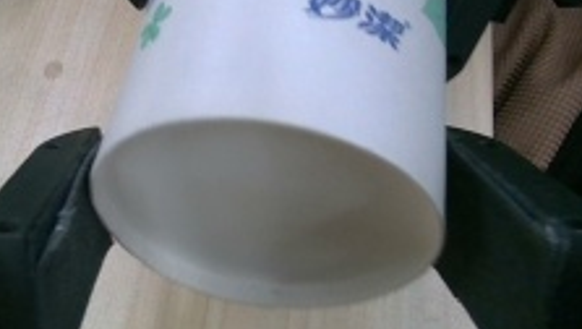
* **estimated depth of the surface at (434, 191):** 7.9 centimeters
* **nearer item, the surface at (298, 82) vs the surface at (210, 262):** The surface at (298, 82)
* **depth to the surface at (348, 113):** 7.1 centimeters
